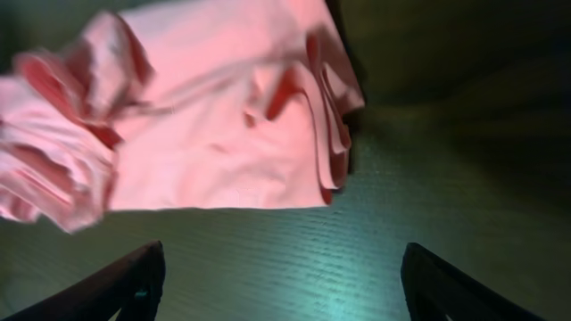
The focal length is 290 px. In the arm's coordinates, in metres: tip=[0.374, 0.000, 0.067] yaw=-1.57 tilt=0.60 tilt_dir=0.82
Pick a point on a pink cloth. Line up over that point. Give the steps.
Pink cloth: at (199, 93)
Spot straight below the gripper: (346, 215)
Error right in the image ≈ -0.099 m
Error up in the image ≈ 0.077 m
Image right, in the arm's axes = (cos(yaw), sin(yaw)) = (cos(-1.57), sin(-1.57)) = (0.001, -1.000)
Image up, in the arm's axes = (-sin(yaw), cos(yaw)) = (1.000, 0.001)
Move = error right · image right + error up · image up = -0.099 · (0.001, -1.000) + 0.077 · (1.000, 0.001) = (0.077, 0.099) m
Goal = tip + move = (0.374, 0.000) + (0.077, 0.099) = (0.451, 0.099) m
Distance to move = √(0.077² + 0.099²) = 0.125 m
Lined up before the move (within 0.02 m)? 0.125 ≥ 0.02, so no
